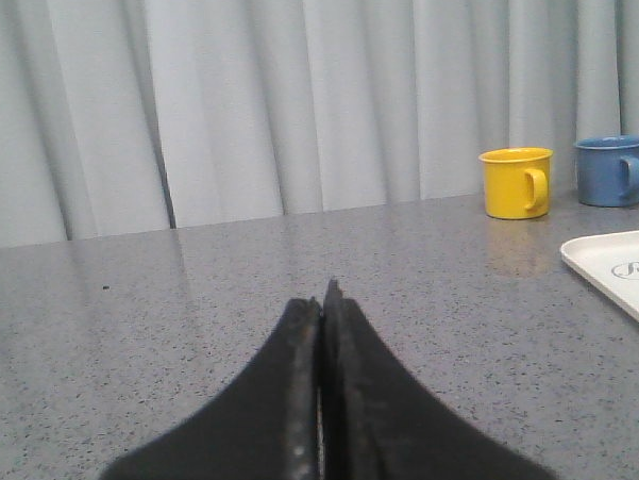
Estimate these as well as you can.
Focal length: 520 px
- Camera distance of pixel 412,317? Tell me briefly.
- 380 millimeters.
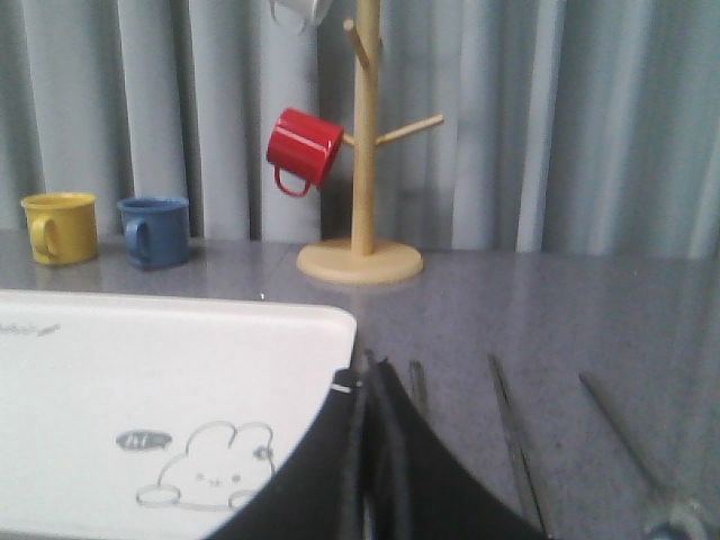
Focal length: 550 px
- Camera distance of pixel 89,280? Tell me briefly.
- 579 millimeters.
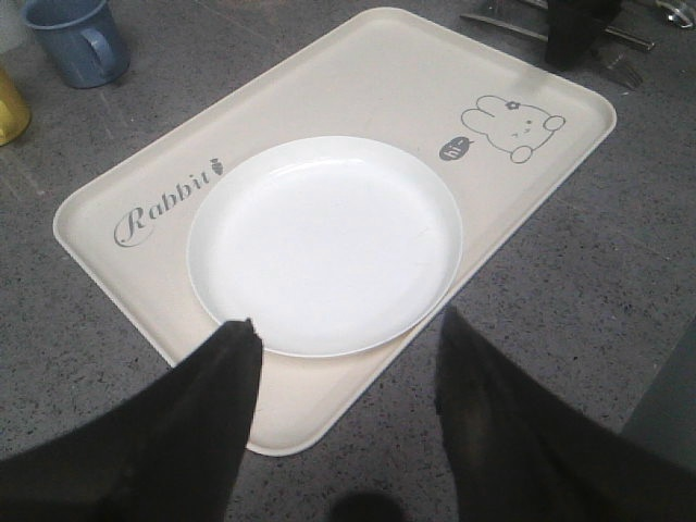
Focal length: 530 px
- Camera distance of pixel 675,168? Tell me briefly.
- 402 millimeters.
